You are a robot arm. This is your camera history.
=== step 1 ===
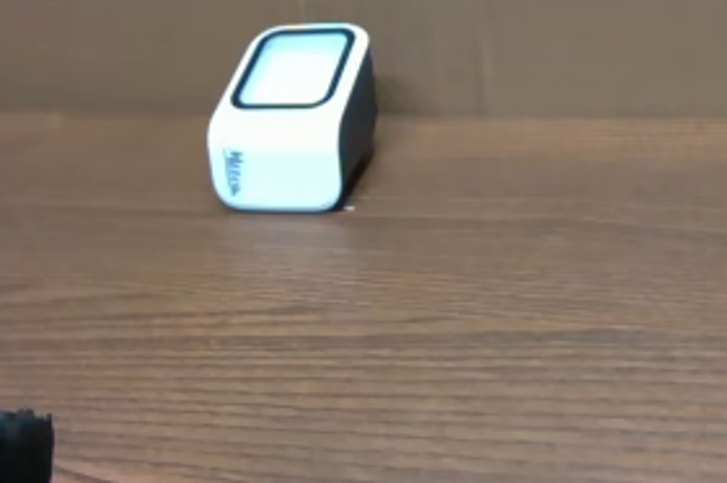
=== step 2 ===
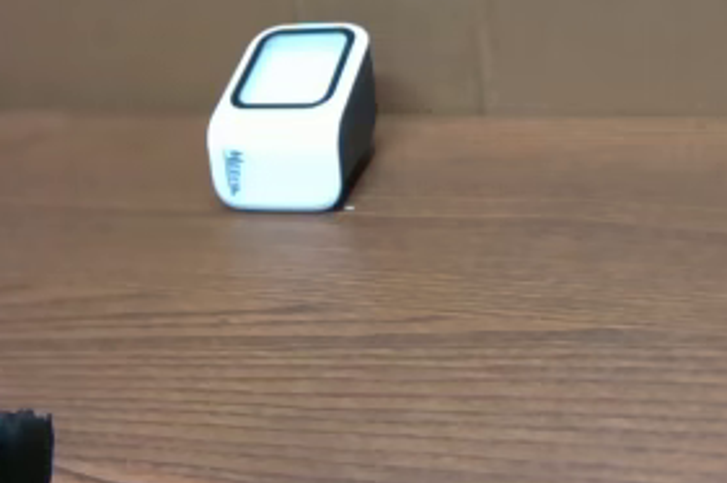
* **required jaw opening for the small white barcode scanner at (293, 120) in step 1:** 10.9 cm
